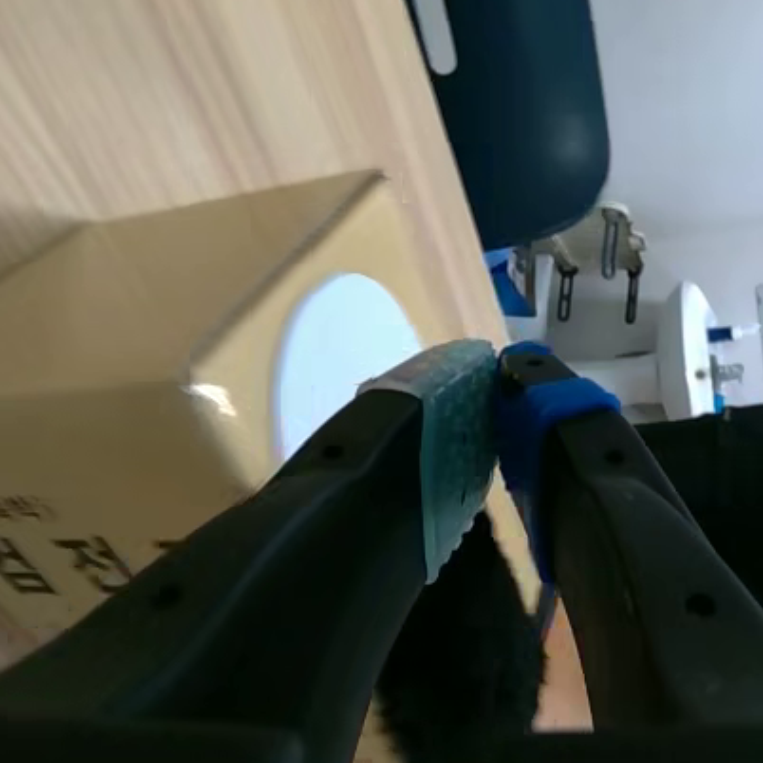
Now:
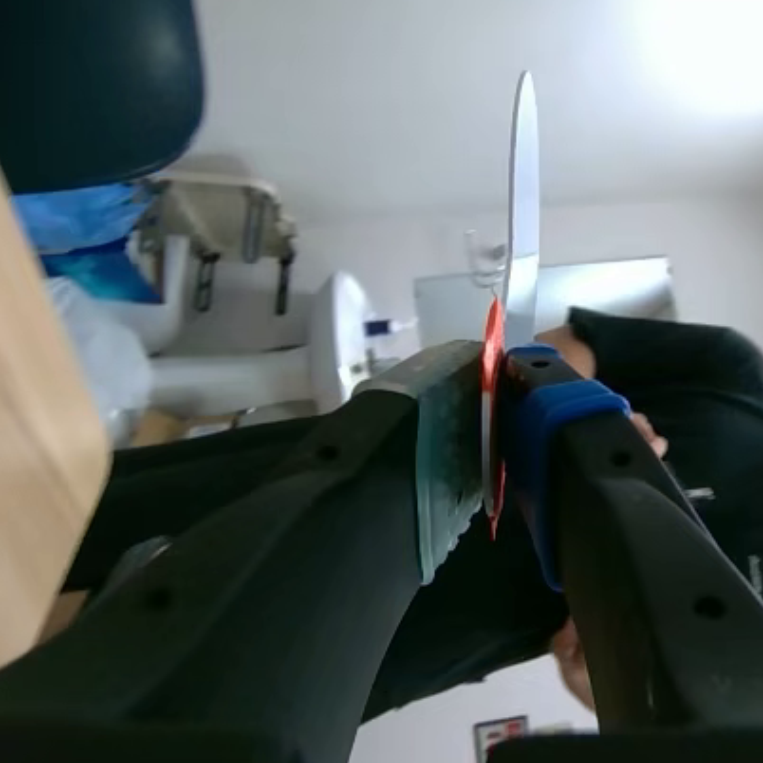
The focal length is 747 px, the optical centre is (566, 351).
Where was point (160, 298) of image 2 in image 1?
[532, 311]
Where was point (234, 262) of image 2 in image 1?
[590, 276]
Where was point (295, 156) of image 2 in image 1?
[646, 176]
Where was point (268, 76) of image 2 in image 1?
[626, 107]
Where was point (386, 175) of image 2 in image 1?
[730, 186]
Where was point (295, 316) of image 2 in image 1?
[643, 324]
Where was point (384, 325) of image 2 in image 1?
[726, 331]
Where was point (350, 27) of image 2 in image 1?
[701, 52]
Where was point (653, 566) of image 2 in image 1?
on the gripper
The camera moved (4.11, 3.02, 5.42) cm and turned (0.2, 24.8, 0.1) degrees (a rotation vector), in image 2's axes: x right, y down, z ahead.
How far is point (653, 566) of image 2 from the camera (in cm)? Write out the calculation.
Same point in image 1: it moves with the camera, so can't triangulate
Estimated depth ~ 7.2 cm
